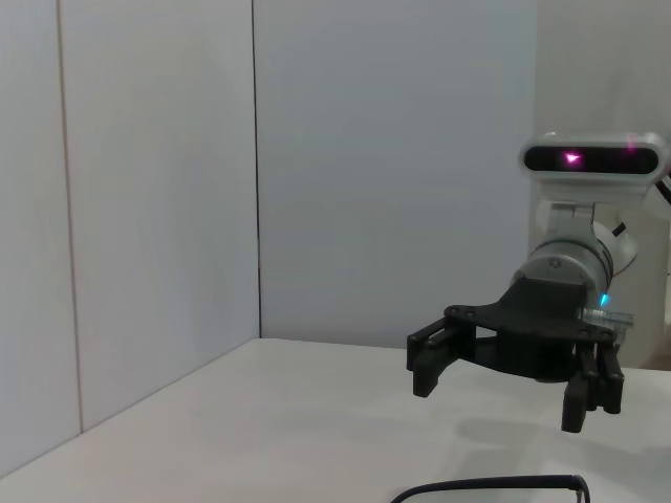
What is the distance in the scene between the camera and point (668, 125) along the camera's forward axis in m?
1.289

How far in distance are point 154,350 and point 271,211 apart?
0.934 ft

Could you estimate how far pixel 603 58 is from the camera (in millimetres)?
1278

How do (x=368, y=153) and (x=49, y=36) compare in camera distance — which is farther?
(x=368, y=153)

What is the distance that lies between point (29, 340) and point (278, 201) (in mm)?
429

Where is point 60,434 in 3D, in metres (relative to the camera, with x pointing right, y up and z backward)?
(-0.252, -0.170, -0.607)

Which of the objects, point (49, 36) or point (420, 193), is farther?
point (420, 193)

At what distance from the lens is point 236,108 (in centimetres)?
85.9

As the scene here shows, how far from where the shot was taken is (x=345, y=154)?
34.79 inches

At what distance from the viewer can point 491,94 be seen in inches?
32.45

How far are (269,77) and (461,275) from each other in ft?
1.251

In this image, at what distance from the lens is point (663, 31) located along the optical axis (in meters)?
1.250

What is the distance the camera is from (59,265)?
1.931ft

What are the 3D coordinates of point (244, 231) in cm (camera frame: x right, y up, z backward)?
(-11.7, 3.3, -89.4)

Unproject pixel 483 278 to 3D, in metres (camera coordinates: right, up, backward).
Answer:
(0.210, -0.032, -0.866)

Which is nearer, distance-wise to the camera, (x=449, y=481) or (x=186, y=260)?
(x=449, y=481)

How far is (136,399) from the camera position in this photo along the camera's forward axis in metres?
0.708

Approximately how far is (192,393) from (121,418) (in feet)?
0.301

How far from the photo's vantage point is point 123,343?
67.8cm

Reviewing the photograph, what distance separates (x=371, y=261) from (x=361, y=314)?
8.1 centimetres

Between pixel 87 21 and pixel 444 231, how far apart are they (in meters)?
0.500
